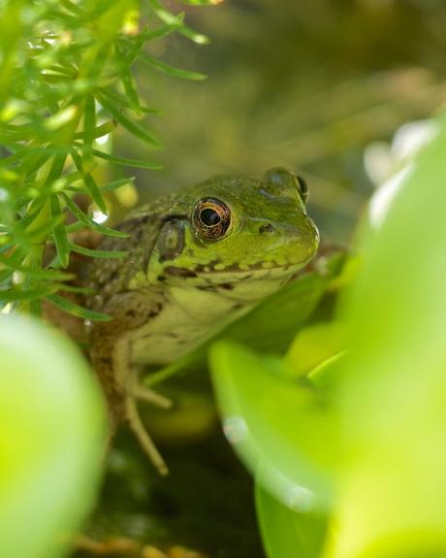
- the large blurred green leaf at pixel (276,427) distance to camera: 17.9 centimetres
